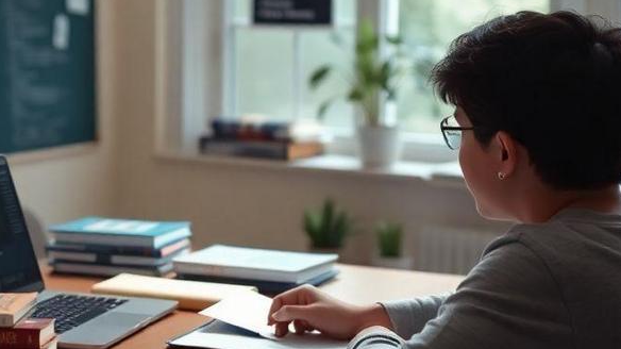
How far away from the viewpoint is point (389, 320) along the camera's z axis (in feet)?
7.74

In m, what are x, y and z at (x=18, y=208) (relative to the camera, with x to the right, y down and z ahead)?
(-0.58, 0.07, 2.67)

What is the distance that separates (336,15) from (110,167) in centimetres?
107

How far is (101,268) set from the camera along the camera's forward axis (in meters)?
2.96

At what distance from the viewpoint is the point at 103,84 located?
521cm

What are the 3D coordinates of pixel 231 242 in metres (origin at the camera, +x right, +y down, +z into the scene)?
(-0.30, 0.26, 5.13)

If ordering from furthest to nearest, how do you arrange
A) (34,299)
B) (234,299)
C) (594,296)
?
(234,299), (34,299), (594,296)

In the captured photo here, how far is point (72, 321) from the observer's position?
247cm

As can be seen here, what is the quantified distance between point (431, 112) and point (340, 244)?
63 cm

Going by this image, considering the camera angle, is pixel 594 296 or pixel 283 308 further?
pixel 283 308

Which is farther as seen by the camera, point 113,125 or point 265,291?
point 113,125

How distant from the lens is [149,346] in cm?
234

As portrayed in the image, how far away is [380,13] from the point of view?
16.3ft

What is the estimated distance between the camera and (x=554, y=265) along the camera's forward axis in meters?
1.81

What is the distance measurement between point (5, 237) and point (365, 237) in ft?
7.76

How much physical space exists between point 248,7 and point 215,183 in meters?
0.71

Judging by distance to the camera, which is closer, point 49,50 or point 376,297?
point 376,297

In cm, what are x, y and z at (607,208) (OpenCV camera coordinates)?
(42, 5, 195)

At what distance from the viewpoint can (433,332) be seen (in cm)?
184

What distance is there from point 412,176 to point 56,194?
4.36 ft

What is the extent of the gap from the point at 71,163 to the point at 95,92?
0.31 metres

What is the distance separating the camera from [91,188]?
5.20 m

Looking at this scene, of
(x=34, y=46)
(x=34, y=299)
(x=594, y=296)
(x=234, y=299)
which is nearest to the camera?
(x=594, y=296)
